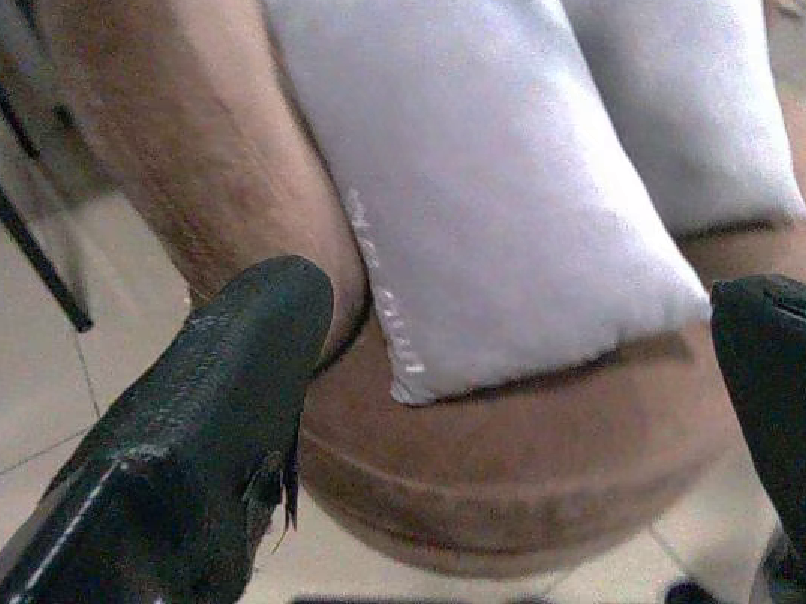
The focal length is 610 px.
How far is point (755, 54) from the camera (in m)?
0.580
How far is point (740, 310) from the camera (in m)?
0.094
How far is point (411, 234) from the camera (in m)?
0.503
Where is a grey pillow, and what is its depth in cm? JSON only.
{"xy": [517, 248], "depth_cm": 48.3}
